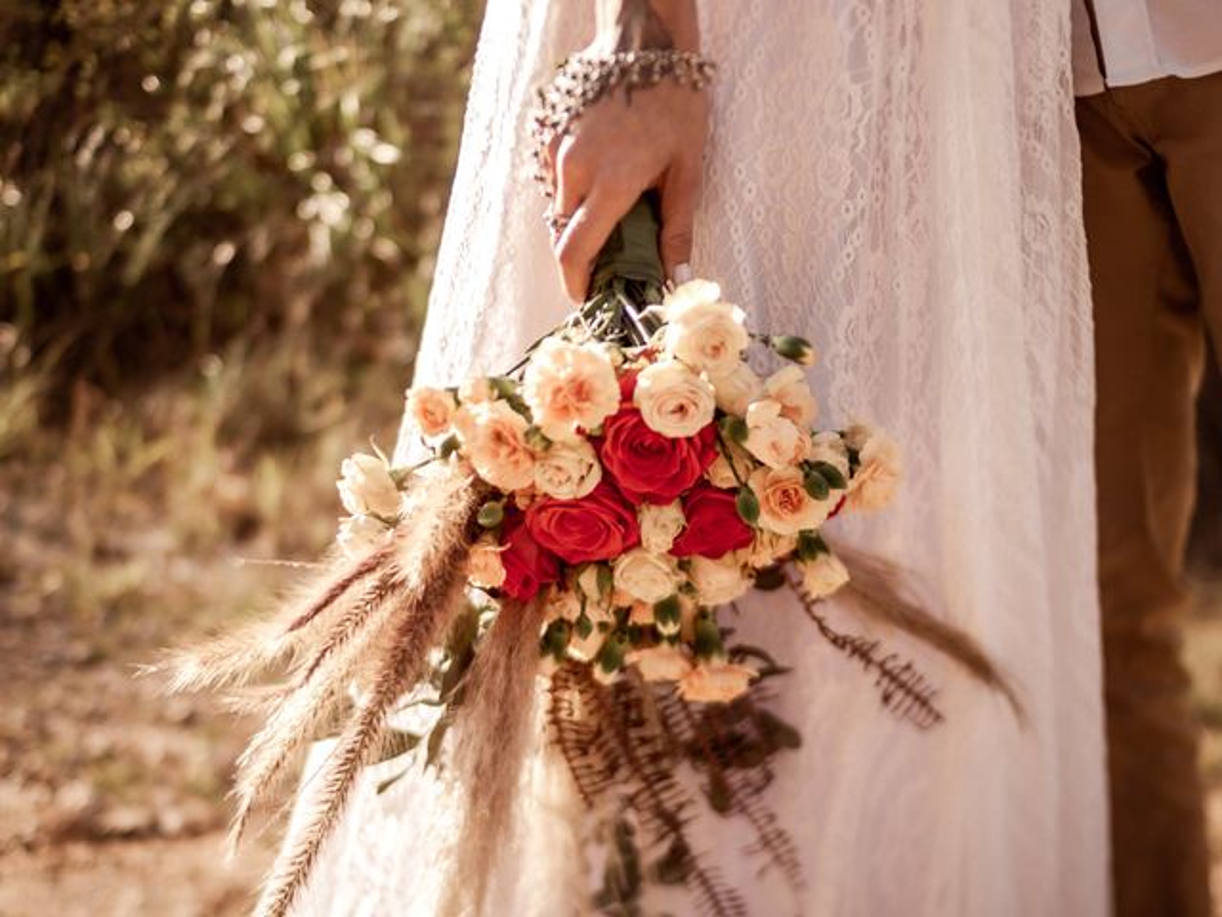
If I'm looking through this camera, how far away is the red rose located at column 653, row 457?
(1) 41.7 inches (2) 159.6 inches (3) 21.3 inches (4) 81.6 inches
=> 1
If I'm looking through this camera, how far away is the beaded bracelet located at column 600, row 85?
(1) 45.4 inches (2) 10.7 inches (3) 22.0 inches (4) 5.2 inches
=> 1
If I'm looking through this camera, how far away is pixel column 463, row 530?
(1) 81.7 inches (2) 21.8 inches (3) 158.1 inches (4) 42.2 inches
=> 4
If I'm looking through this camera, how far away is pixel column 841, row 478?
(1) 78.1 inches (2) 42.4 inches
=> 2
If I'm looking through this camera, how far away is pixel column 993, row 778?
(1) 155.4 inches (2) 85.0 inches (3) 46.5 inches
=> 3
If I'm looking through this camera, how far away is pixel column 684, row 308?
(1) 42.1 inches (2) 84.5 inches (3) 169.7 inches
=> 1
